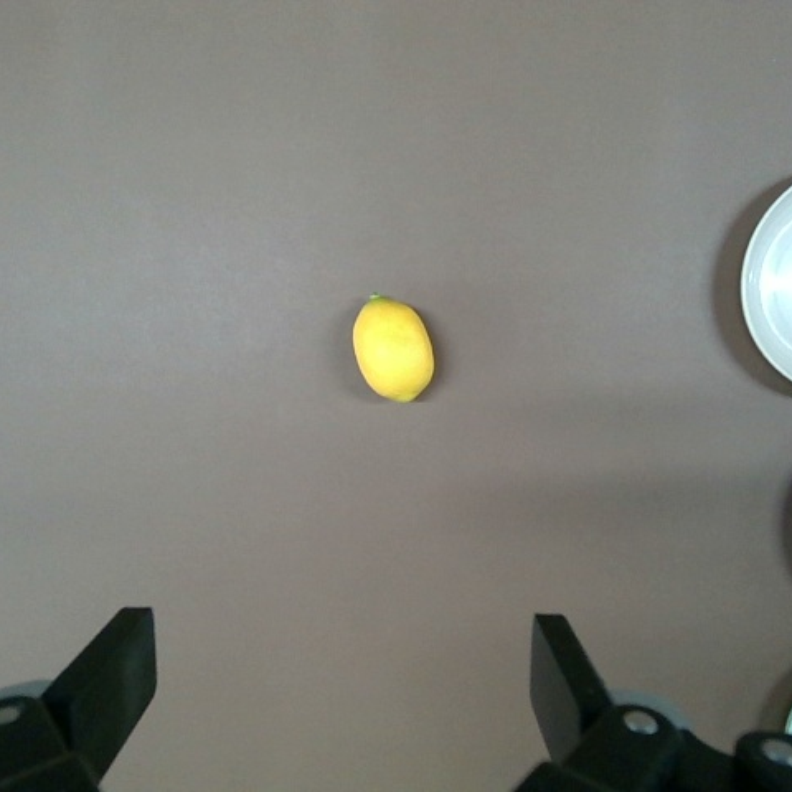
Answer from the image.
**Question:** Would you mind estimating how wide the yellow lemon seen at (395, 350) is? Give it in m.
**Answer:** It's about 0.064 m across.

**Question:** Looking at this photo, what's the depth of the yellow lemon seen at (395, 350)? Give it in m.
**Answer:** That's 0.507 m.

